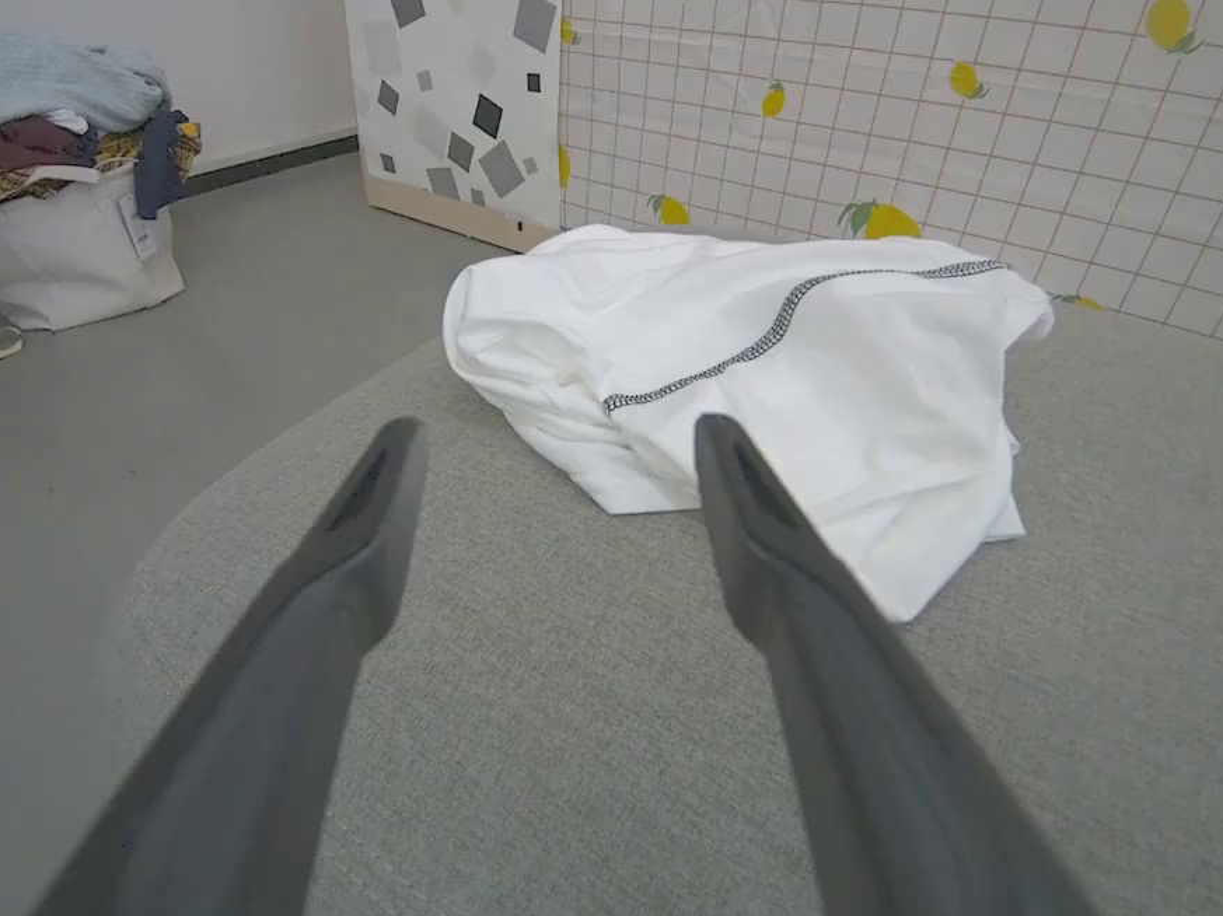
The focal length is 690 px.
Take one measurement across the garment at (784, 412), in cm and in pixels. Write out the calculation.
True size ≈ 23.4 cm
Endpoints: (452, 367), (1016, 444)
Size in pixels = √((1016 − 452)² + (444 − 367)²) = 569 px
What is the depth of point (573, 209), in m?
1.264
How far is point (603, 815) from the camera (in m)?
0.198
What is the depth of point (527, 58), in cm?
116.9
